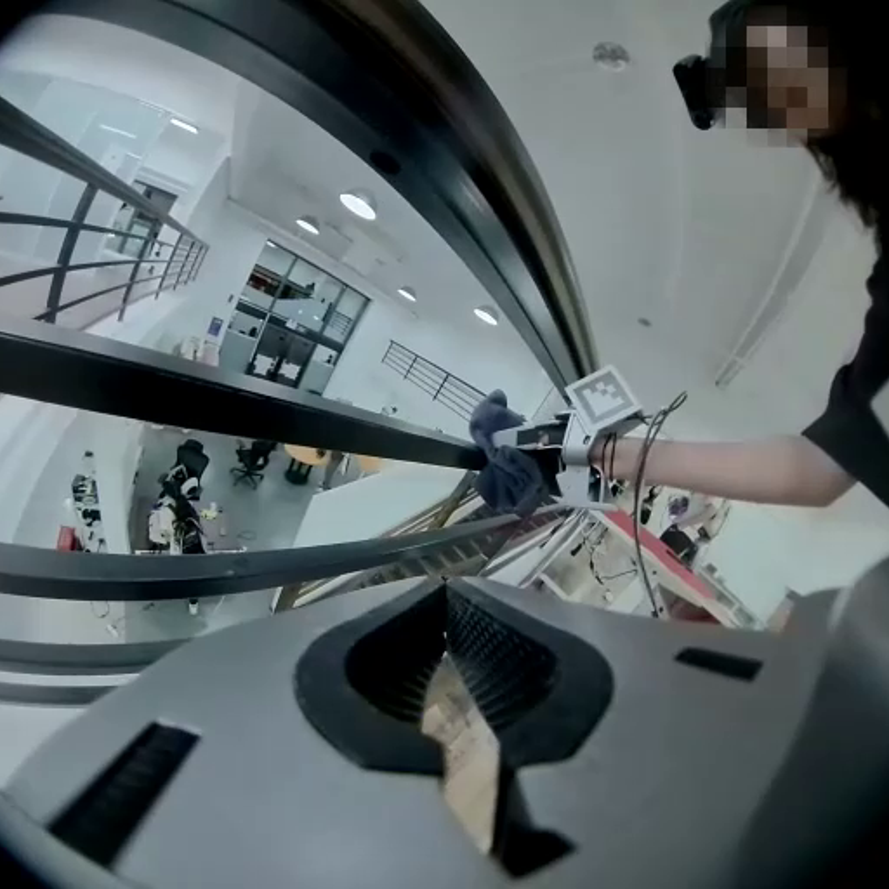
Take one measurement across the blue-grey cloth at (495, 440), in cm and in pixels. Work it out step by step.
Physical size ≈ 17.3 cm
Opposite edges: (481, 401), (521, 514)
Size in the image = √((521 - 481)² + (514 - 401)²) = 120 px
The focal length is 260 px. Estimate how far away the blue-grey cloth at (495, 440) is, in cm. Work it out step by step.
Distance from the camera = focal length × physical size / size in the image = 260 × 17.3 / 120 = 37.5 cm
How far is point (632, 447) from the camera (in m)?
0.266
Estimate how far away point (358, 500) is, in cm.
260.7
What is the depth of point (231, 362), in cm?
644.1
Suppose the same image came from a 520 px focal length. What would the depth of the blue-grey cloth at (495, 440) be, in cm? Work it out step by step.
Distance from the camera = focal length × physical size / size in the image = 520 × 17.3 / 120 = 75.0 cm
